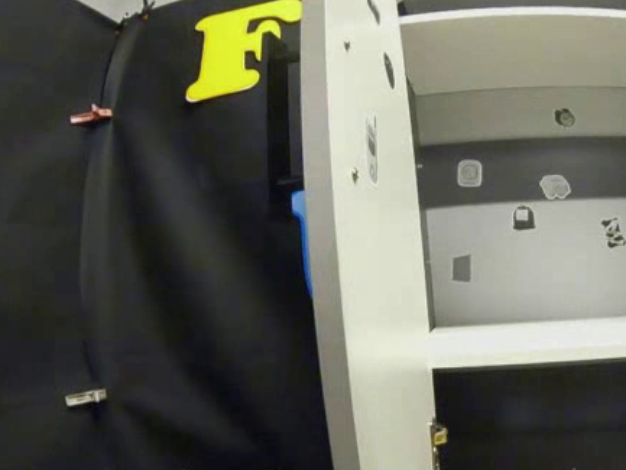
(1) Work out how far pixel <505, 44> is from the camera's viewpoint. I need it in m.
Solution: ~0.556 m
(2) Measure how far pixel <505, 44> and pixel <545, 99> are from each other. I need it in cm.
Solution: ~17.4 cm
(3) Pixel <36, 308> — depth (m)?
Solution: ~0.829 m
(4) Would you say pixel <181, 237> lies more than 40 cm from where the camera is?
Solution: Yes
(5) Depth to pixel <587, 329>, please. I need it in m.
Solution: ~0.482 m
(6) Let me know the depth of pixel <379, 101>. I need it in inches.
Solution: ~13.8 in
